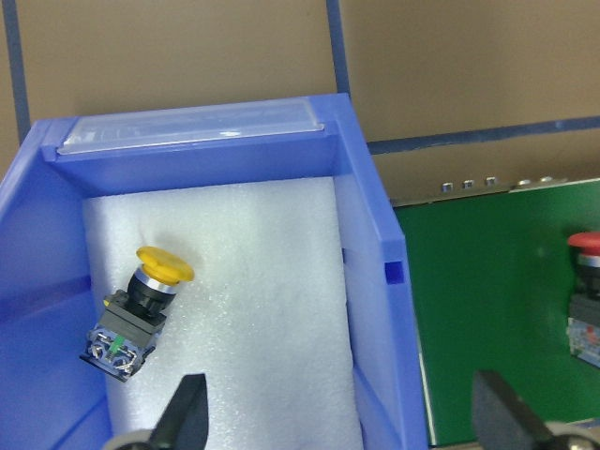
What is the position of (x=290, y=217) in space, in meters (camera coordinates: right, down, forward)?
(-0.010, -0.004, 0.294)

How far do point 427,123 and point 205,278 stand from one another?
0.658 ft

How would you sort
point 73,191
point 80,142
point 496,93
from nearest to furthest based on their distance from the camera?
1. point 80,142
2. point 73,191
3. point 496,93

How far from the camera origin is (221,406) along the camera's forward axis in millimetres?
286

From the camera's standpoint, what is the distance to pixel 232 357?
28.8 cm

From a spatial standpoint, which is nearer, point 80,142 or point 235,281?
point 80,142

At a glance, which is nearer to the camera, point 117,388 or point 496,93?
point 117,388

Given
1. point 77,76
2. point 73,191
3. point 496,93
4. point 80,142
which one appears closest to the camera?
point 80,142

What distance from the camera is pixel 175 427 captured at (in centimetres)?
11.3

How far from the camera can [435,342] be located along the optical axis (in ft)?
0.849

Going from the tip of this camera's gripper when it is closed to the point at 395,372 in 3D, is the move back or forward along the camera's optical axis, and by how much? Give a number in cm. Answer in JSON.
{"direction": "forward", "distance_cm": 3.4}

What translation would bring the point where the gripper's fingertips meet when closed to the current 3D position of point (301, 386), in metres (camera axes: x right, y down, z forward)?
(-0.014, 0.050, 0.129)

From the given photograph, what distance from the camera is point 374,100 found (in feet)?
1.076

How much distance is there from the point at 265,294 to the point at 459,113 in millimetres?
201

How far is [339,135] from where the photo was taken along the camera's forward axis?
0.255m

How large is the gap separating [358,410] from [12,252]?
0.227 metres

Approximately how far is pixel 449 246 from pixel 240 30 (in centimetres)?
21.6

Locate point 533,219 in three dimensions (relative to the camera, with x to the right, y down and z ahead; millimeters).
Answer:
(140, -3, 264)

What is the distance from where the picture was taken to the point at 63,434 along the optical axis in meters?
0.248

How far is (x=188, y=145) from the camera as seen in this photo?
0.255 m

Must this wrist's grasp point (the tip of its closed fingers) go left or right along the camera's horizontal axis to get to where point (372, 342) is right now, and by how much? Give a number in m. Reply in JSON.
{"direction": "right", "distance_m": 0.025}

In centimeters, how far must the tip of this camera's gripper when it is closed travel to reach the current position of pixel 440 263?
12.5

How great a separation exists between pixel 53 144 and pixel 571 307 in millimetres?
323

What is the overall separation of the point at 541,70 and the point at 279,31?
20.5cm

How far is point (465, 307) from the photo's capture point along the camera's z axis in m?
0.260

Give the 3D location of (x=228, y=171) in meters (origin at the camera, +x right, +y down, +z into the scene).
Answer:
(-0.049, -0.035, 0.282)

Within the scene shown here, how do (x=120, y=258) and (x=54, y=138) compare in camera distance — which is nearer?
(x=54, y=138)
